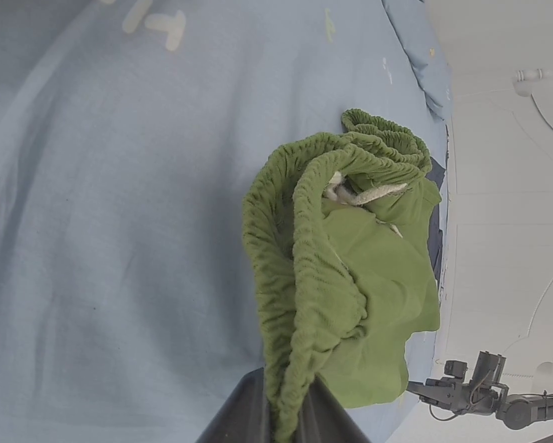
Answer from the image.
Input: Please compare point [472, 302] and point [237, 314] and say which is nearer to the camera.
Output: Point [237, 314]
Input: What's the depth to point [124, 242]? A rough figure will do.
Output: Approximately 101 mm
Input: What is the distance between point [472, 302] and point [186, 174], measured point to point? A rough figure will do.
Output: Approximately 1036 mm
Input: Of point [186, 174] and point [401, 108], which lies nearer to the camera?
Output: Point [186, 174]
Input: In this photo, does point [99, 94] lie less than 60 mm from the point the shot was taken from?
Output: Nope
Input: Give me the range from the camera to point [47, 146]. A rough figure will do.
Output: Approximately 77 mm
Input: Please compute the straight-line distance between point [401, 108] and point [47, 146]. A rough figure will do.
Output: Approximately 529 mm
